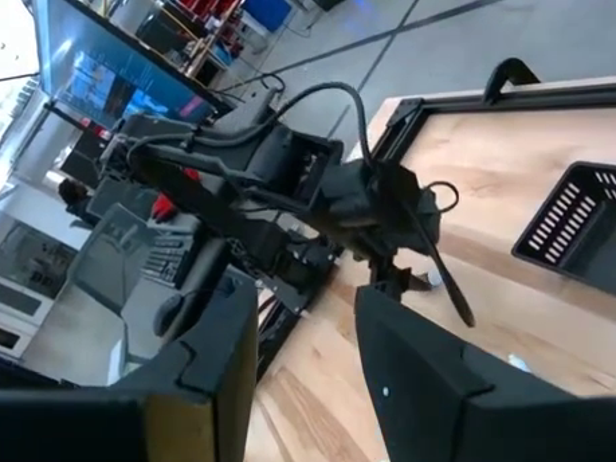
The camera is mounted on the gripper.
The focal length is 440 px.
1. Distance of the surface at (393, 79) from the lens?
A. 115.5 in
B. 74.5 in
A
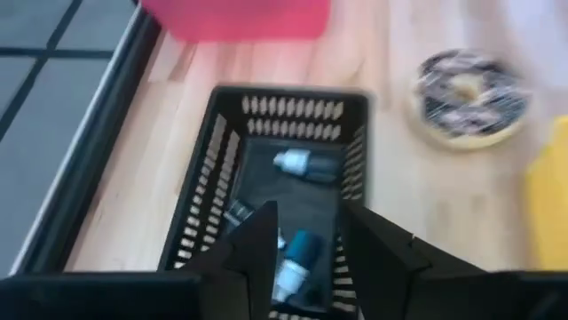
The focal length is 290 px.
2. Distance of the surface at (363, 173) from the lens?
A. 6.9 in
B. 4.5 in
A
